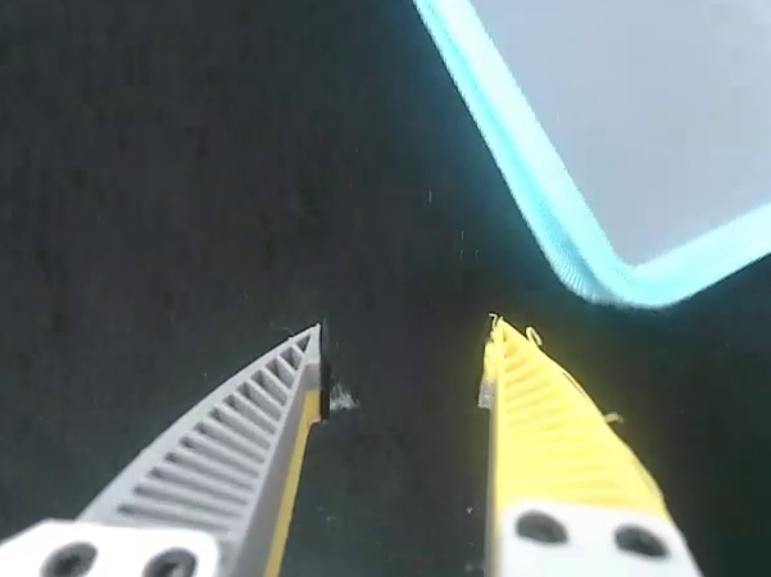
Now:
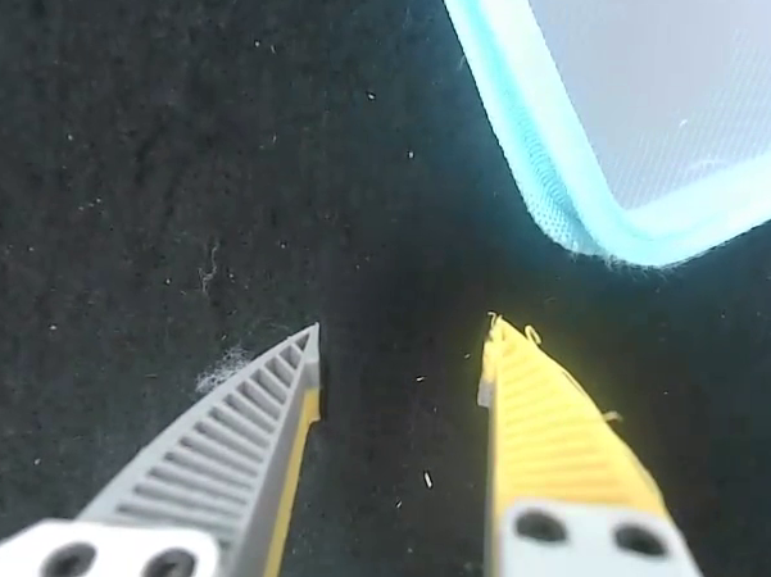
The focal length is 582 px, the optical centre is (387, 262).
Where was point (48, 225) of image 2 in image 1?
[205, 304]
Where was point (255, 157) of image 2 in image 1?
[353, 247]
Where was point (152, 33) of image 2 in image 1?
[278, 165]
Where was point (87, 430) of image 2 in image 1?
hidden
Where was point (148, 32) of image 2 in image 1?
[275, 165]
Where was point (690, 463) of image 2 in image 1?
[719, 480]
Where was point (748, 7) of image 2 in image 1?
[720, 113]
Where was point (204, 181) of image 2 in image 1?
[316, 267]
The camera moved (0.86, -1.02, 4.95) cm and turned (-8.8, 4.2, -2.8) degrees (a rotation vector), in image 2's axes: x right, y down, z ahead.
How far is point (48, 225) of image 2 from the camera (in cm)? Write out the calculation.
Same point in image 1: (205, 304)
Lens distortion: small
Without the rotation = (205, 304) rotated by (8.8, -4.2, 2.8) degrees = (157, 204)
Disparity in x = 157 - 48 = 109 px
Pixels from centre = 157 - 387 = -230 px
Depth = (focal length * move right - pixels from centre * move ahead) / disparity = (582 * 0.86 - (-230) * 4.95) / 109 = (500.52 - (-1138.5)) / 109 = 1639.02 / 109 = 15.0 cm
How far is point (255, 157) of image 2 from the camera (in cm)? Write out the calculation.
Same point in image 1: (353, 247)
Lens distortion: small
Without the rotation = (353, 247) rotated by (8.8, -4.2, 2.8) degrees = (312, 153)
Disparity in x = 312 - 255 = 57 px
Pixels from centre = 312 - 387 = -75 px
Depth = (focal length * move right - pixels from centre * move ahead) / disparity = (582 * 0.86 - (-75) * 4.95) / 57 = (500.52 - (-371.25)) / 57 = 871.77 / 57 = 15.3 cm
